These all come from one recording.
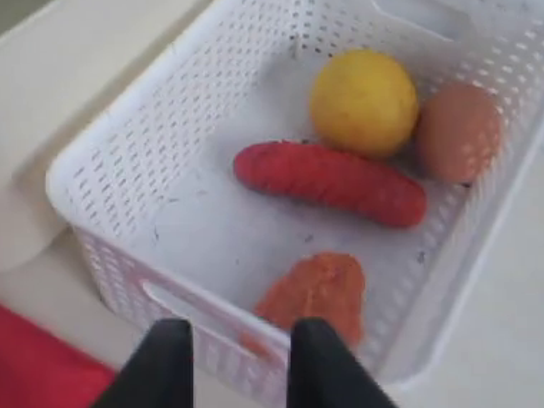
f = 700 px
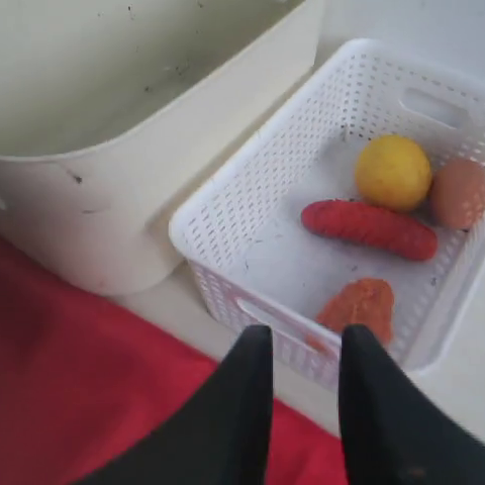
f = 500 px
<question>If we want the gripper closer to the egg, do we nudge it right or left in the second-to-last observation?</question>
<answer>right</answer>
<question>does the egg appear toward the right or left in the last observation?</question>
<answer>right</answer>
